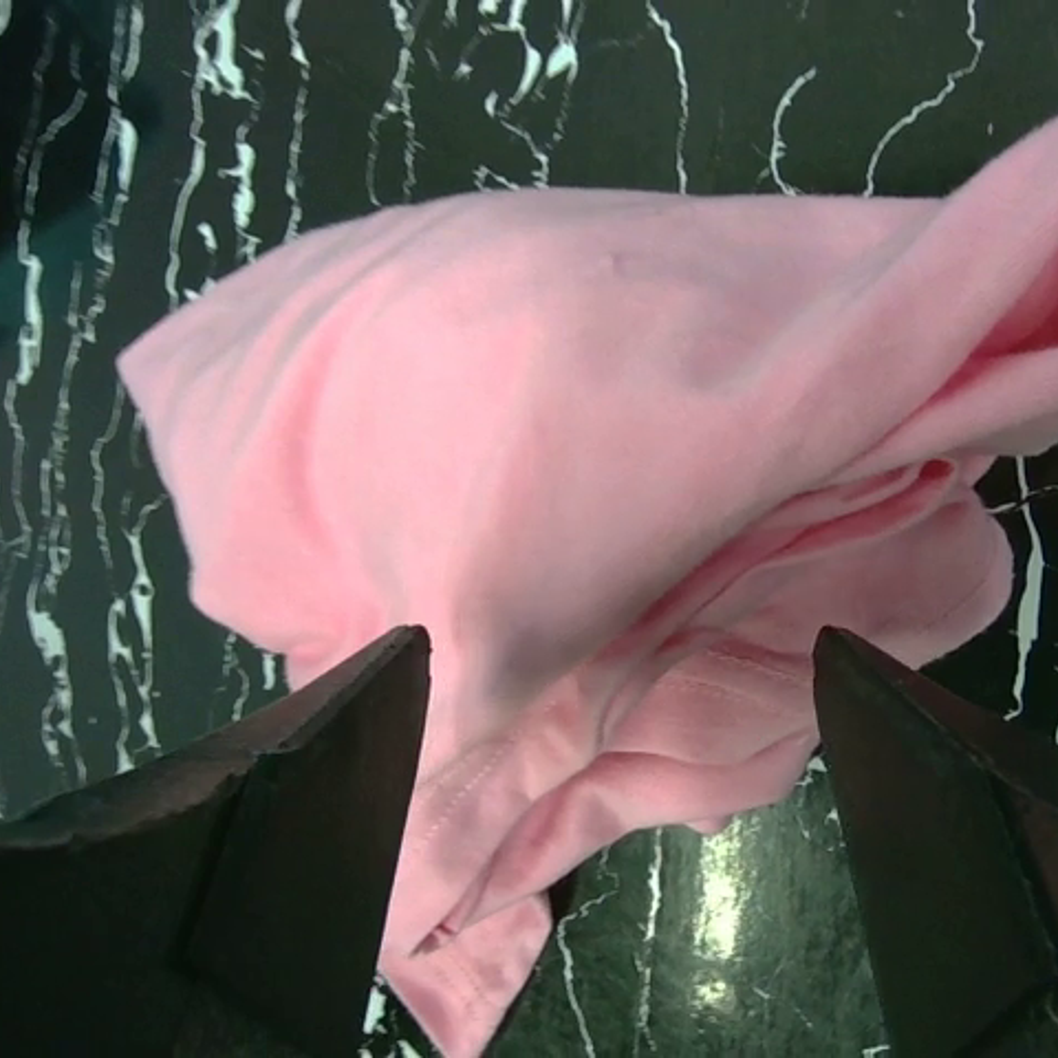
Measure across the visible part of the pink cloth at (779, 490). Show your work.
Real size ≈ 12.8 cm
Opposite edges: (527, 192), (924, 661)
Size in pixels = √((924 - 527)² + (661 - 192)²) = 614 px
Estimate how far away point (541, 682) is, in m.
0.160
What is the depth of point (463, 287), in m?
0.168
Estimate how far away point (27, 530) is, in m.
0.345
